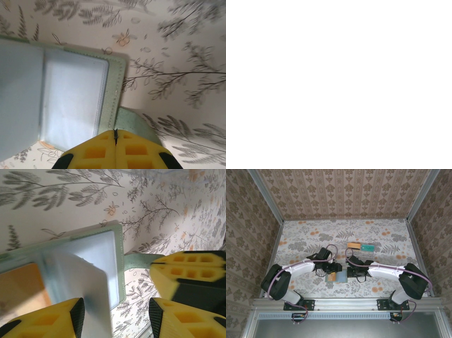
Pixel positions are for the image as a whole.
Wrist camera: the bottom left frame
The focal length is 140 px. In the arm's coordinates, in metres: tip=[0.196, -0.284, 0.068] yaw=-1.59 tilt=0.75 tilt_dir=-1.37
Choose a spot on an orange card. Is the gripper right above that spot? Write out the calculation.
Orange card: at (19, 289)
Going straight down, the gripper lands at: (77, 277)
Offset right in the image ~ -0.048 m
Offset up in the image ~ 0.011 m (measured in the arm's xy plane; from this camera angle, the point appears below the landing spot)
Image right, in the arm's axes = (cos(yaw), sin(yaw)) = (cos(-1.59), sin(-1.59)) = (-0.019, -1.000)
Image up, in the arm's axes = (-sin(yaw), cos(yaw)) = (1.000, -0.019)
Move = offset right * image right + offset up * image up = -0.048 * (-0.019, -1.000) + 0.011 * (1.000, -0.019) = (0.012, 0.048) m
Target = tip + move = (0.196, -0.284) + (0.012, 0.048) = (0.208, -0.236) m
Distance to move = sqrt(0.012**2 + 0.048**2) = 0.049 m
Lined up (within 0.02 m)? 0.049 >= 0.02, so no
